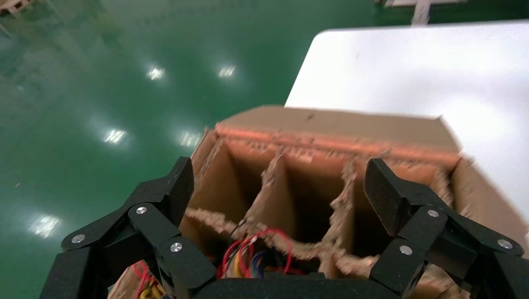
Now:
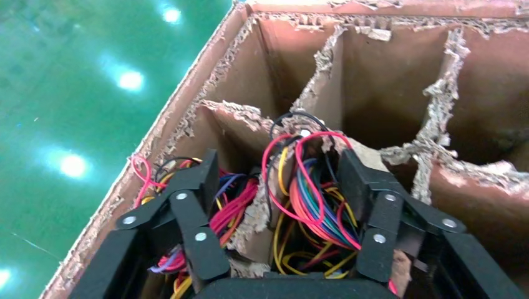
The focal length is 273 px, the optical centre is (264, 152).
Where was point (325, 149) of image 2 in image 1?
[268, 246]
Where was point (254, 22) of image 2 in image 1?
[221, 144]
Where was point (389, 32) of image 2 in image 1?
[310, 158]
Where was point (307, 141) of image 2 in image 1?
[255, 242]
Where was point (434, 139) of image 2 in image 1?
[333, 241]
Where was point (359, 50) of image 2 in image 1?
[294, 165]
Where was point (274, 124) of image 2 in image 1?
[233, 228]
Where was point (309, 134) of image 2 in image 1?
[256, 236]
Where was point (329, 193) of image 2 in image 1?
hidden
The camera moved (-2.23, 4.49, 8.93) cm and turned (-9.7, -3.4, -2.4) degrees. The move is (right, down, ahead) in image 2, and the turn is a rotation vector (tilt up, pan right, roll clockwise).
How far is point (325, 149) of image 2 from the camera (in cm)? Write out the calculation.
Same point in image 1: (268, 246)
Lens distortion: small
Corrected for the turn = (268, 246) rotated by (9.7, 3.4, 2.4) degrees = (281, 197)
Disparity in y = 197 - 149 = 48 px
Pixels from centre = 197 - 152 = 45 px
Depth = (focal length × move down - pixels from centre × move ahead) / disparity = (273 × 4.49 - 45 × 8.93) / 48 = (1225.77 - 401.85) / 48 = 823.92 / 48 = 17.2 cm
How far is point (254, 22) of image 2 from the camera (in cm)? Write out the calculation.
Same point in image 1: (221, 144)
Lens distortion: small
Corrected for the turn = (221, 144) rotated by (9.7, 3.4, 2.4) degrees = (238, 96)
Disparity in y = 96 - 22 = 74 px
Pixels from centre = 96 - 152 = -56 px
Depth = (focal length × move down - pixels from centre × move ahead) / disparity = (273 × 4.49 - (-56) × 8.93) / 74 = (1225.77 - (-500.08)) / 74 = 1725.85 / 74 = 23.3 cm
